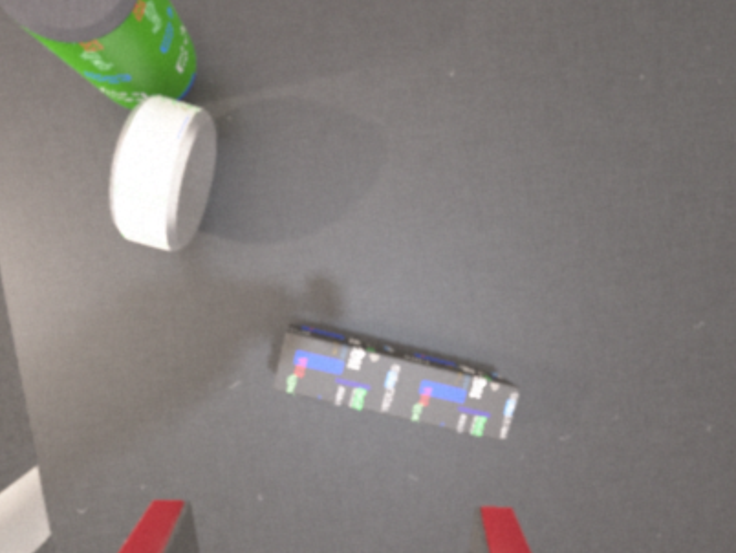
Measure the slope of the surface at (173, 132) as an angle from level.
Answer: 28°
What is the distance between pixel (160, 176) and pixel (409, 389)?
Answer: 19.5 centimetres
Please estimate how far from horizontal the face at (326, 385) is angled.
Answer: 0°
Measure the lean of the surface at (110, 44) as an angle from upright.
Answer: 0°
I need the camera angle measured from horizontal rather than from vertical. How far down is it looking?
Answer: 84°
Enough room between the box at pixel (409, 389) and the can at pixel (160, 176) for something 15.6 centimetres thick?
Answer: no
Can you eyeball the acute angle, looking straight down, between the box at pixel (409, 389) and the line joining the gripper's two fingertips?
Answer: 14°
